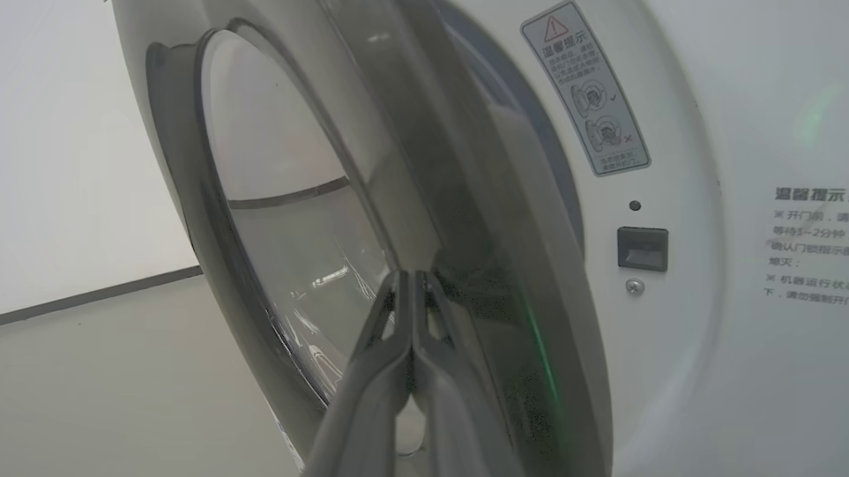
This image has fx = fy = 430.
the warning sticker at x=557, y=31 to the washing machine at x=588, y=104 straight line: 0.036 m
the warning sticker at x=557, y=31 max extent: 0.082 m
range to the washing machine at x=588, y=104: 0.201 m
